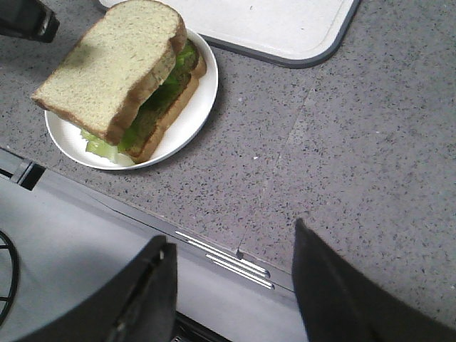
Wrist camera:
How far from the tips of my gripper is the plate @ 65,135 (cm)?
Approximately 30.1cm.
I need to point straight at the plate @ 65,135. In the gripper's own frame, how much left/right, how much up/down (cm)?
Move the gripper 16.8cm left and 2.9cm down.
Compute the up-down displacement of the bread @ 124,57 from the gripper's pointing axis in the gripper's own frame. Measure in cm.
Moving 4.8cm up aligns it.
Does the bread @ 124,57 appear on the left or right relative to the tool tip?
Easy: left.
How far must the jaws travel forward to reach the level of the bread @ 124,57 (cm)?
Approximately 23.0cm.
